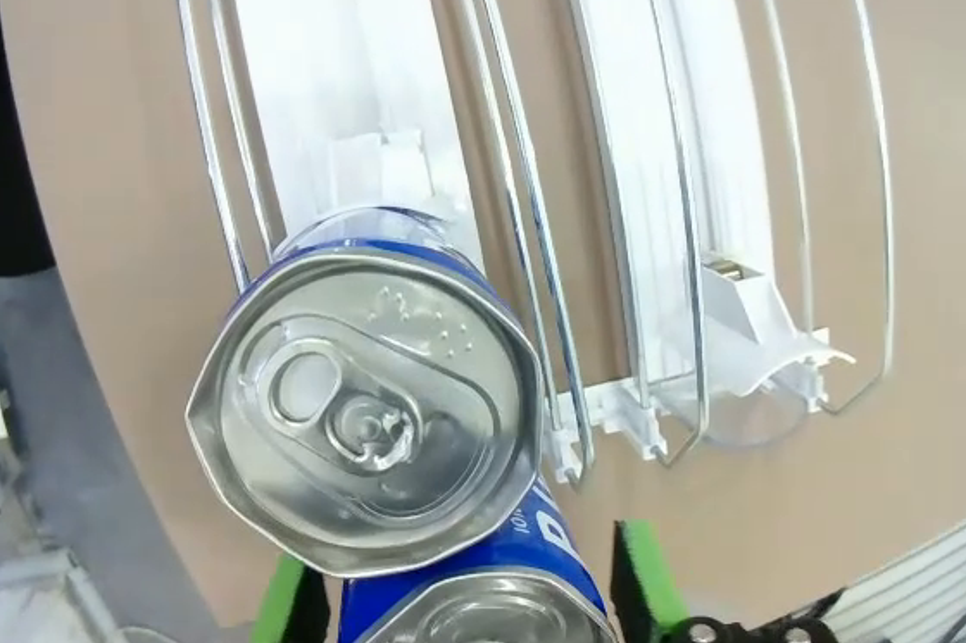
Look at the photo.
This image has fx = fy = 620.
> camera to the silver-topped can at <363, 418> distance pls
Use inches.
3.5 inches
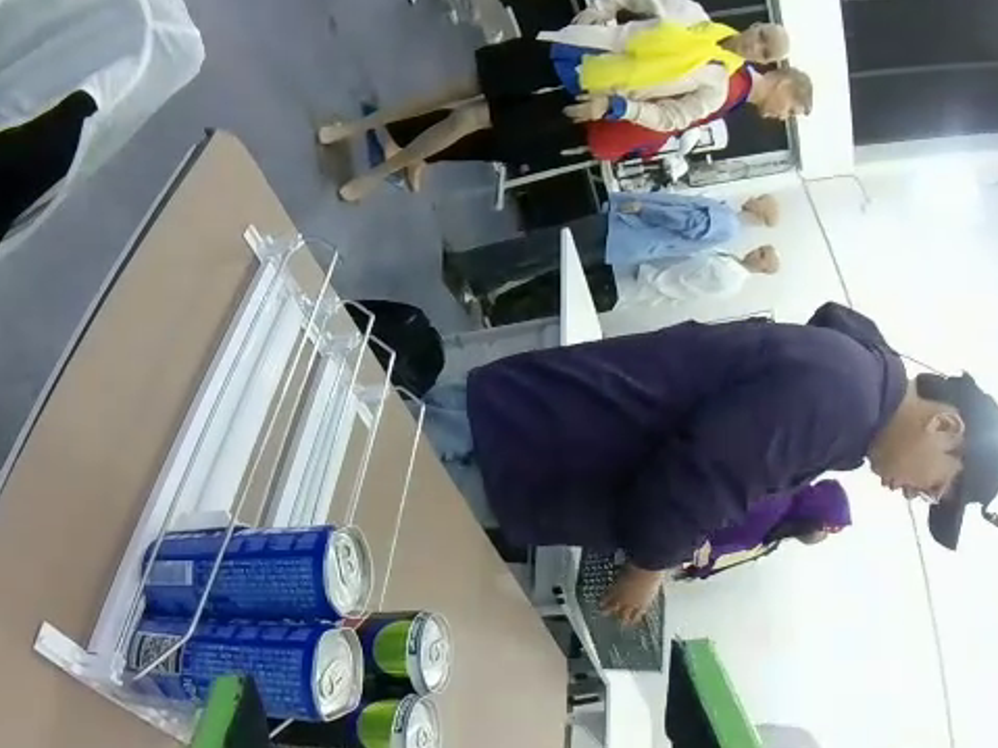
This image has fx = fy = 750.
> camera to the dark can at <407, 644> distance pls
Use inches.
18.2 inches
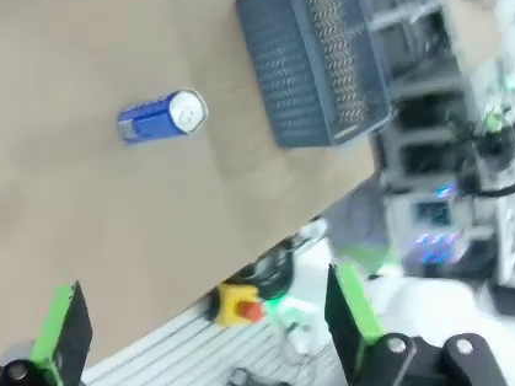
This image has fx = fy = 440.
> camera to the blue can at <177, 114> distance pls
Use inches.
19.6 inches
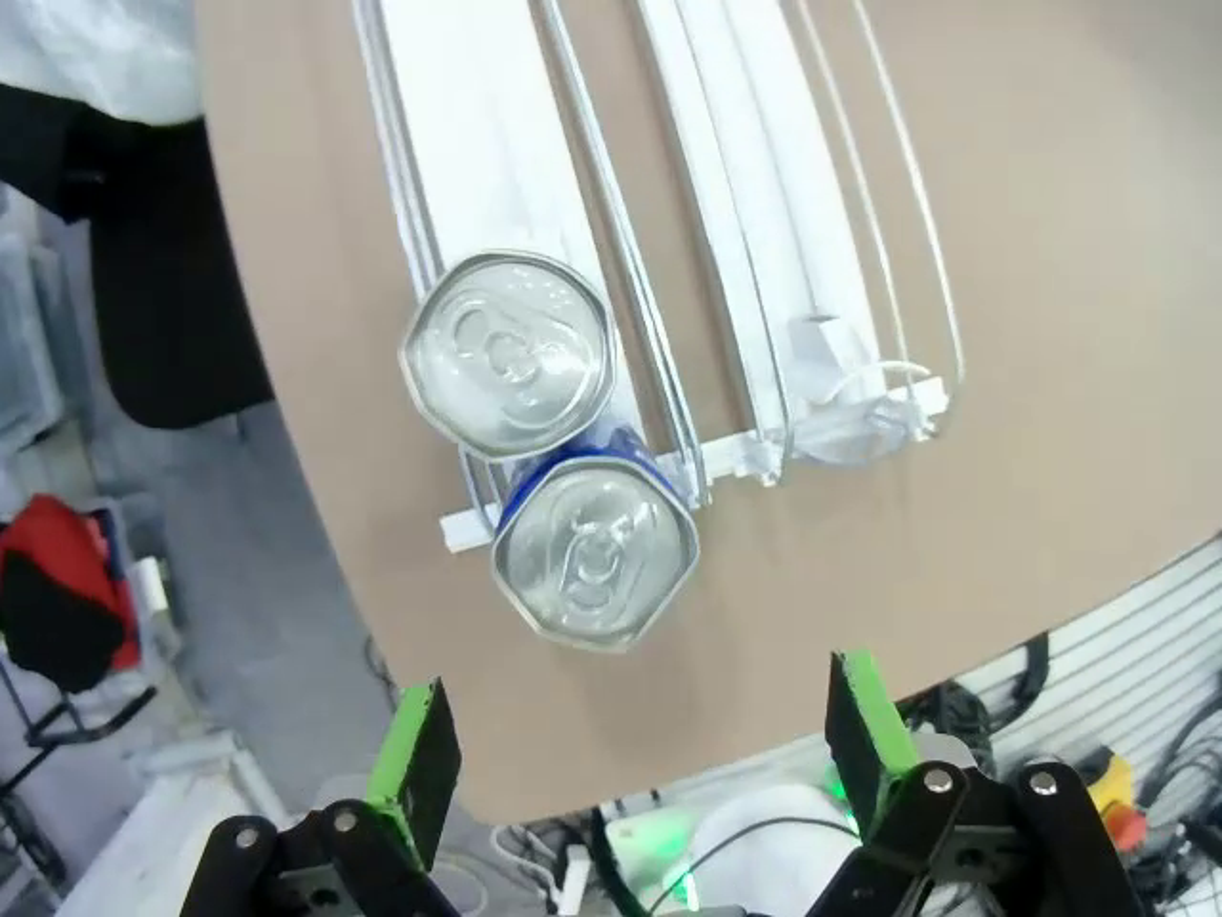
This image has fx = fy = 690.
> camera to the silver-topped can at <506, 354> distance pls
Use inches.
6.4 inches
